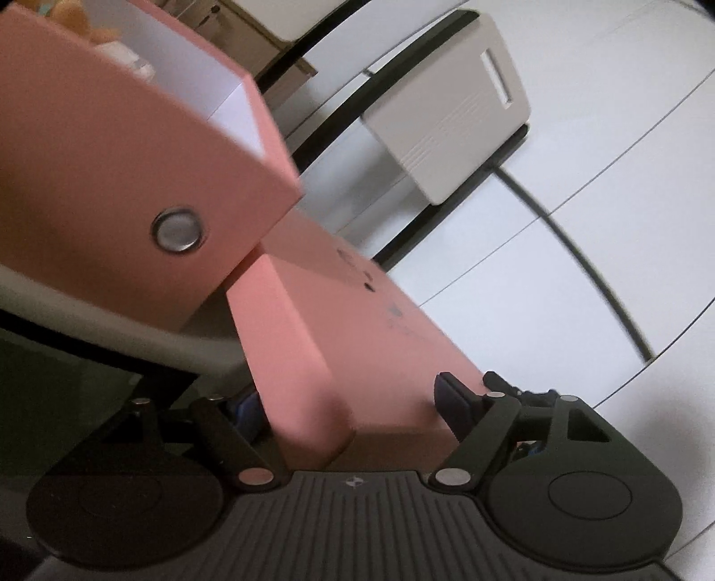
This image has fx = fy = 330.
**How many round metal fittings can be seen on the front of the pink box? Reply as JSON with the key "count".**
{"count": 1}

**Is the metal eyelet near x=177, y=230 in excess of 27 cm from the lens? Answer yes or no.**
No.

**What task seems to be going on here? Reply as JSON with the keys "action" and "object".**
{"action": "gripping or moving", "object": "pink box lid or panel"}

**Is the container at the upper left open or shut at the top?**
Open at the top

